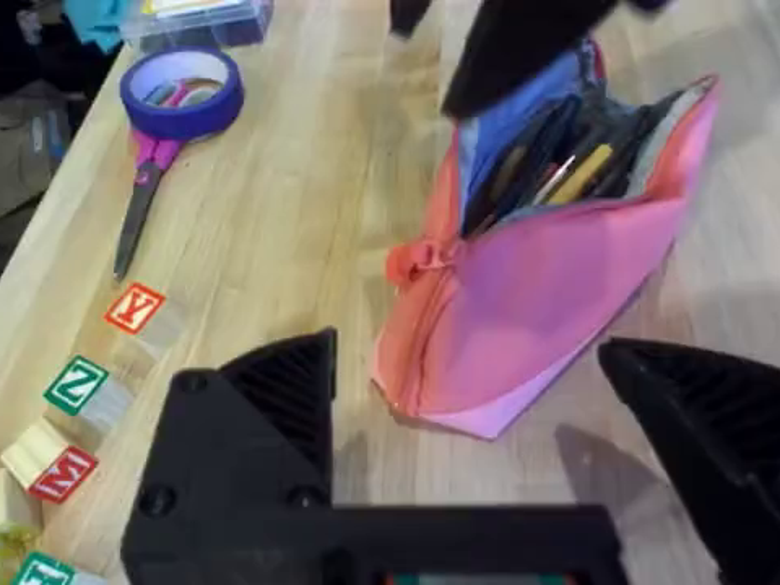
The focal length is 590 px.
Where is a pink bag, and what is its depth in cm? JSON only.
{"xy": [512, 293], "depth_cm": 26.1}
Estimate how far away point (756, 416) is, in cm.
14.9
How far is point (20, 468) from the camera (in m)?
0.311
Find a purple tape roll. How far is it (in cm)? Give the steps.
Position in the image: (187, 122)
Endpoints: (126, 108), (241, 79)
Apparent size = √((241 − 126)² + (108 − 79)²) = 119 px
Real size ≈ 9.3 cm
Depth = focal length × real size ÷ apparent size = 590 × 9.3 ÷ 119 = 46.1 cm
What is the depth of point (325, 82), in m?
0.490
